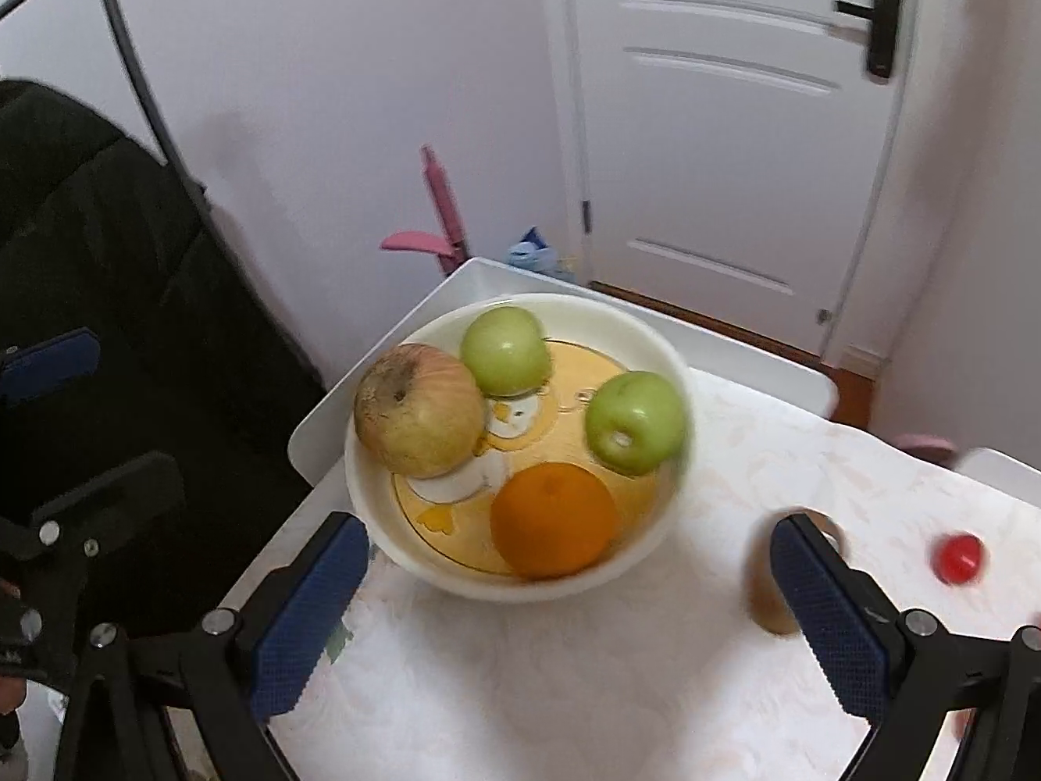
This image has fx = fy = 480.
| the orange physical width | 2.3 in. |
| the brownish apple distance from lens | 8.7 in. |
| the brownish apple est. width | 2.6 in. |
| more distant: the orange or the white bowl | The white bowl. |
